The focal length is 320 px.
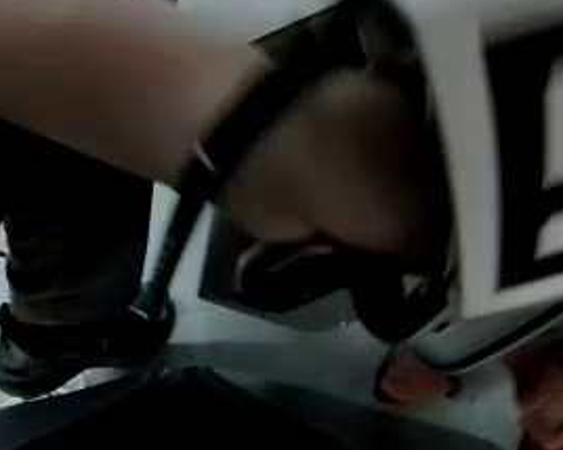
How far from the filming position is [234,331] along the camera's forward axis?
0.37m

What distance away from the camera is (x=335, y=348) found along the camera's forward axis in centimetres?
33.0

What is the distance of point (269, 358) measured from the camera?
0.34m

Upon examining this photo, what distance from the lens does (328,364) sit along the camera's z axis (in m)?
0.32

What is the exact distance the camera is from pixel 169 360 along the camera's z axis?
14.56 inches

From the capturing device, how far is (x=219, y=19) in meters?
0.41

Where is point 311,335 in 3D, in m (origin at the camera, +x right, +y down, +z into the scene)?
(0.036, 0.119, 0.343)

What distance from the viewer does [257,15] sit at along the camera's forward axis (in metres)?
0.42

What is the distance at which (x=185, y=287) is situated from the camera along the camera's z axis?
0.43 metres

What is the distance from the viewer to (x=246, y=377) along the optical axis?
335mm
